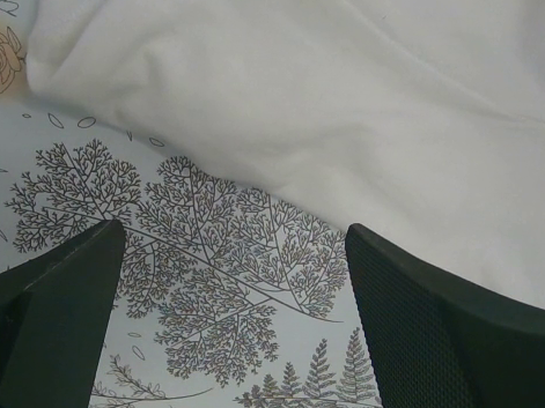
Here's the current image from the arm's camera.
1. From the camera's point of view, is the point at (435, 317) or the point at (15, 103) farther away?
the point at (15, 103)
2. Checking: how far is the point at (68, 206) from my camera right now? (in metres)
0.185 meters
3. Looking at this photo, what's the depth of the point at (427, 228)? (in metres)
0.226 meters
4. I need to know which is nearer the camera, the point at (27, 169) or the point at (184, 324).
the point at (27, 169)
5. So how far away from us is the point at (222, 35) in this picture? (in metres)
0.163 meters
